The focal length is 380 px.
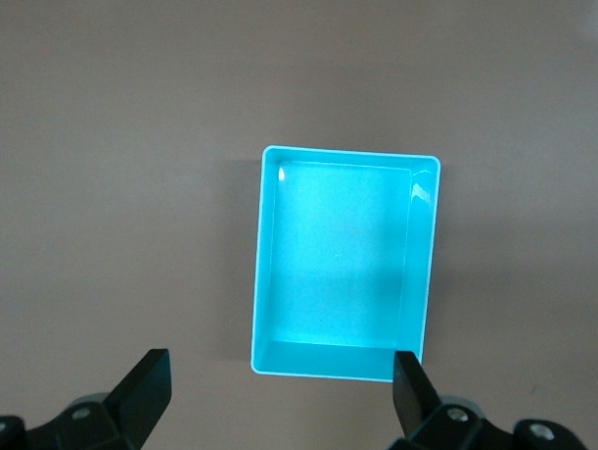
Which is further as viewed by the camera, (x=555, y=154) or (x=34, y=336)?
(x=34, y=336)

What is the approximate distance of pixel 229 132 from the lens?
0.615 meters

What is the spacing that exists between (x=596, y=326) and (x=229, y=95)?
72.2 centimetres

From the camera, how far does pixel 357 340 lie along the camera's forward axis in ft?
2.081

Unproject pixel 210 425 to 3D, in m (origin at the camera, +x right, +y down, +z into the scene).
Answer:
(-0.152, 0.348, 0.651)

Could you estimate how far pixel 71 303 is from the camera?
641 mm

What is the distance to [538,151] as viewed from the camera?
606 mm

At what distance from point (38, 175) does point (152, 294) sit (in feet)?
0.881

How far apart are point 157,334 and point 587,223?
29.20 inches

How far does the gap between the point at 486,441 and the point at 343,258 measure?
52.7cm

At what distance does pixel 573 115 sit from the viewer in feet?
1.969

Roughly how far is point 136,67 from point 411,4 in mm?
448

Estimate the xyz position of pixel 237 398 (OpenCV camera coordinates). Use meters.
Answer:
(-0.106, 0.298, 0.647)

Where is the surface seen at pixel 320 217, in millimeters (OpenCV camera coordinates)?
(35, -12, 620)

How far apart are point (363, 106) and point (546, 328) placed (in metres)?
0.483

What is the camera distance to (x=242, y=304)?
25.00 inches

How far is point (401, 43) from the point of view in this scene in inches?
23.56

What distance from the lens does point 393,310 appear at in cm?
62.9

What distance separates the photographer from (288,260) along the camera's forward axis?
62.7cm
